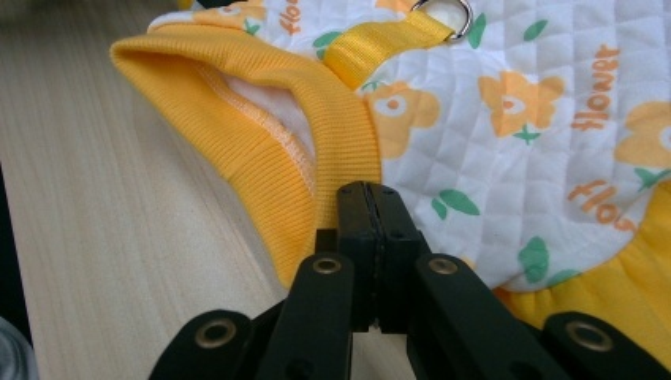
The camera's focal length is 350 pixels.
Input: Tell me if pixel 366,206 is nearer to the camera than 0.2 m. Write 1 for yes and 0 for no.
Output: 1
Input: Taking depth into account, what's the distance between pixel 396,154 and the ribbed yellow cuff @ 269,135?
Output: About 0.039 m apart.
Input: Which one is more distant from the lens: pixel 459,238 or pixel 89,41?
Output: I'd go with pixel 89,41.
